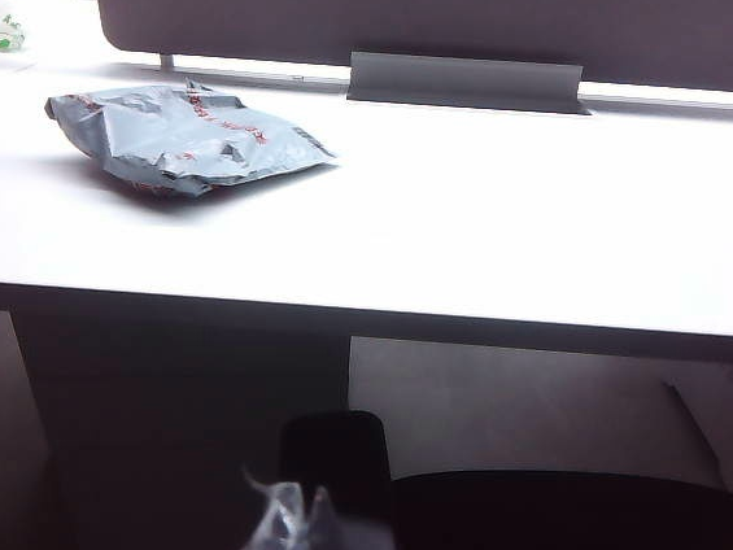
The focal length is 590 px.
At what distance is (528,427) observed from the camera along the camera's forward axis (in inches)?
58.18

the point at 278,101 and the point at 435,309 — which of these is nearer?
the point at 435,309

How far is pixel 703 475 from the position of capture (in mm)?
1407

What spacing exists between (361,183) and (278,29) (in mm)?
532

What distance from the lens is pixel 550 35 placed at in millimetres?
1028

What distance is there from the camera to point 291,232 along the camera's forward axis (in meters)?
0.539

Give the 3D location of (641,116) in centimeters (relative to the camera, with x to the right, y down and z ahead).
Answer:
(45.9, -26.5, 99.3)

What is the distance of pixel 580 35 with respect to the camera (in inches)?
40.49

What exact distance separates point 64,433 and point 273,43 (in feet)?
2.406

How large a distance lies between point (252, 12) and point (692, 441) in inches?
56.11

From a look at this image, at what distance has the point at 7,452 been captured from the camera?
131.5 centimetres

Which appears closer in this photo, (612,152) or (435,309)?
(435,309)

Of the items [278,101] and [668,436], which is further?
[668,436]

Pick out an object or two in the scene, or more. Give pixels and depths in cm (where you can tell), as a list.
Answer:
- grey plastic package (188, 136): 63.1 cm
- dark seat (570, 527)
- table (516, 236): 55.8 cm

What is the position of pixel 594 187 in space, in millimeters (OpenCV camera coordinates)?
(263, -101, 684)

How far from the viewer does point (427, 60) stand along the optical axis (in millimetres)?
989

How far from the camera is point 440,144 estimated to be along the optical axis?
794 millimetres

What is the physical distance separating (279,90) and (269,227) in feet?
1.764
